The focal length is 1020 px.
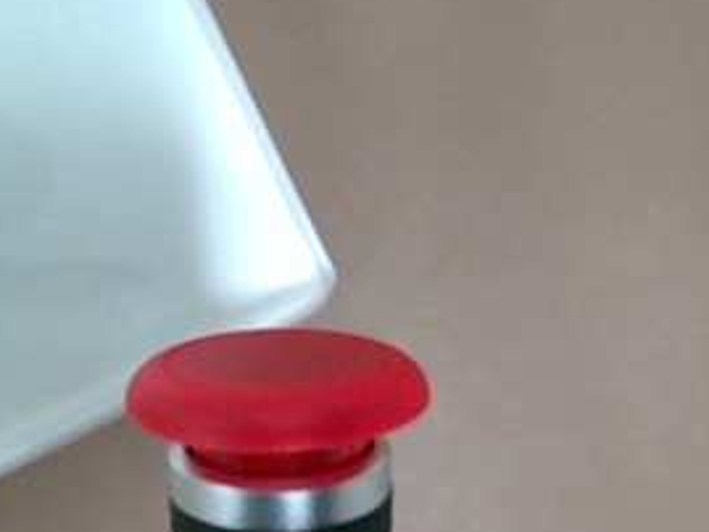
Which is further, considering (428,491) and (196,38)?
(428,491)

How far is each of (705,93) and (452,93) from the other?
11.0 centimetres

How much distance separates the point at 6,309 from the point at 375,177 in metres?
0.190

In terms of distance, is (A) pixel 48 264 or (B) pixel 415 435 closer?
(A) pixel 48 264

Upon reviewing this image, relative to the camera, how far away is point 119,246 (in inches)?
10.91

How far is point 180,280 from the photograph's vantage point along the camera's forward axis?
27.8cm

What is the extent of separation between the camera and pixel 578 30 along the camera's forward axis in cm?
43.7

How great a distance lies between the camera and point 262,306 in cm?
27.9

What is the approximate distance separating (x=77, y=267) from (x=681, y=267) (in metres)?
0.270

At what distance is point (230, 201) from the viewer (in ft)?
0.920

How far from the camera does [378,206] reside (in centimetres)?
42.7

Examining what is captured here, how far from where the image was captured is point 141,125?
11.00 inches

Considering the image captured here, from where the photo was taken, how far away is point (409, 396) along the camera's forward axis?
12.7cm

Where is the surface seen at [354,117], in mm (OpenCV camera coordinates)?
(0, -60, 426)

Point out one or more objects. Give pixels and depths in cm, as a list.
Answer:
- red button (278,391): 12.3 cm

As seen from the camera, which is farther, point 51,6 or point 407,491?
point 407,491

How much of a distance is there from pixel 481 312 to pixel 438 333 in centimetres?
2.0

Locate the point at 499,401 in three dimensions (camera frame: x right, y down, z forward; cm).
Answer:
(6.1, 5.8, 43.0)
